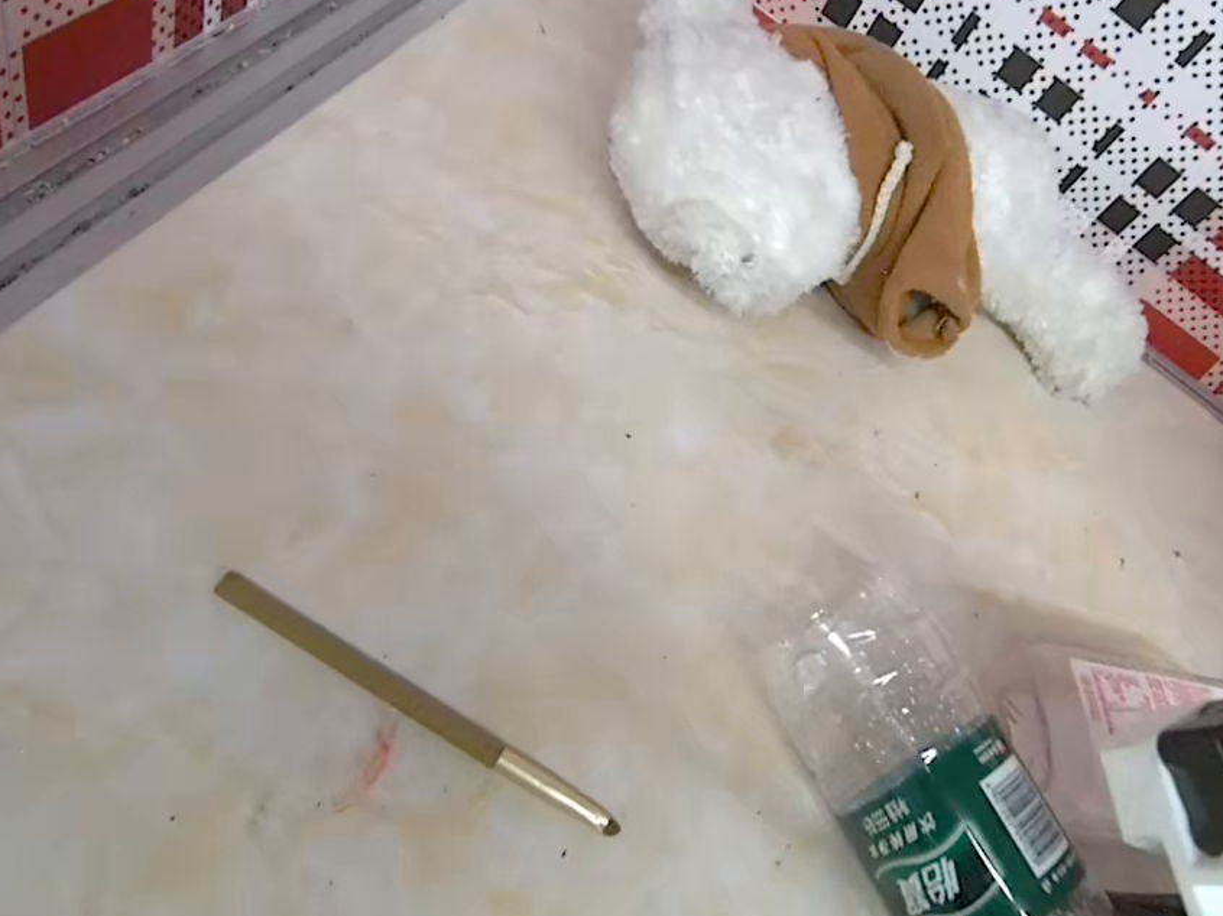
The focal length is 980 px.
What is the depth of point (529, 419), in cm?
38.3
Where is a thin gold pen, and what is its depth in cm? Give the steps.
Pixel: (411, 702)
Edge pixels: (220, 580), (619, 832)
Size in the image = sqrt((619 - 220)^2 + (832 - 580)^2) = 472 px
Real size: about 14.5 cm
Distance from the camera = focal length * real size / size in the image = 980 * 14.5 / 472 = 30.1 cm
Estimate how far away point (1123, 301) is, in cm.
52.4
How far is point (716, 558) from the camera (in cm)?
39.1
